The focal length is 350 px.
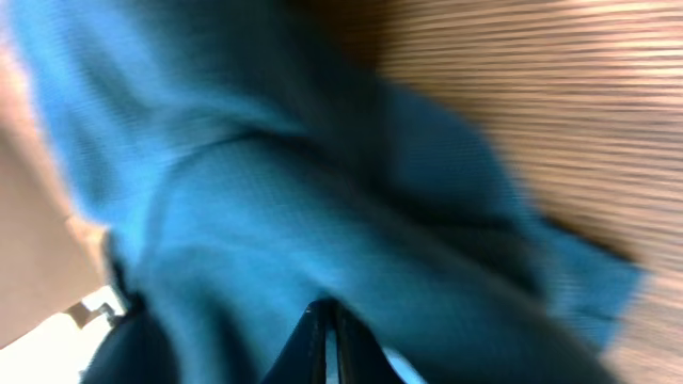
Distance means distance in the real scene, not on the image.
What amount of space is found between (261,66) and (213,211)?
0.05 m

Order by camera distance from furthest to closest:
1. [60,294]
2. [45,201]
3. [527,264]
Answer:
[60,294]
[45,201]
[527,264]

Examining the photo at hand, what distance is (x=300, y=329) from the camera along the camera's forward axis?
7.4 centimetres

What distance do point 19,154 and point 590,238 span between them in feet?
2.86

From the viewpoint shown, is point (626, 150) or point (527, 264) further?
point (527, 264)

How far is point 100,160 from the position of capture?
13.2 cm

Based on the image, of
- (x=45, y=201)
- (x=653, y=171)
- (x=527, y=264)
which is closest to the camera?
(x=653, y=171)

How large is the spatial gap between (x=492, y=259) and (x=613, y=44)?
6.8 cm

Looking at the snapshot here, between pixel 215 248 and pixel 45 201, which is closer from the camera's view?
pixel 215 248

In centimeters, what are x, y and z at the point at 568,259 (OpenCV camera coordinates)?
(7.5, 2.2, 11.2)

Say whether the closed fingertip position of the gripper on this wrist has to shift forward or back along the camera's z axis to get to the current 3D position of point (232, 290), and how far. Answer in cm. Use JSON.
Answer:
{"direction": "forward", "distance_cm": 2.7}

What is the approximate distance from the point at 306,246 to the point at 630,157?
9.0cm

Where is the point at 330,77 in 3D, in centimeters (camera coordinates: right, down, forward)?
(-0.3, -4.0, 12.2)

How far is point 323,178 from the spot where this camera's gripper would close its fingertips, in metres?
0.04

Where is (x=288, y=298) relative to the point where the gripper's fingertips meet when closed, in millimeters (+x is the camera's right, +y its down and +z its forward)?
(-15, -1, 14)

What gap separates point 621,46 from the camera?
0.269 ft

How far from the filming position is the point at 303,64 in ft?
0.39

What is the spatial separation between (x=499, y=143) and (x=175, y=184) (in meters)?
0.11

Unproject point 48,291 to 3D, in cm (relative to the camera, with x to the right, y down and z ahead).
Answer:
(-62.2, 21.6, 73.6)

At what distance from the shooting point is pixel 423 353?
0.08 m

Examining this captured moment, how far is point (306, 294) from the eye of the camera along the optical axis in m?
0.10

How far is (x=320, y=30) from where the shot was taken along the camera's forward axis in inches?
4.96

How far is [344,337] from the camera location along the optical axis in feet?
0.23

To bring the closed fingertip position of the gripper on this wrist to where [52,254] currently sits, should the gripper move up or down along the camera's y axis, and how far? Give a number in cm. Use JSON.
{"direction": "down", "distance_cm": 10.0}

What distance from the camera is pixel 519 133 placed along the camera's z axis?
10.5cm

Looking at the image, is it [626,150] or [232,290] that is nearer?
[626,150]
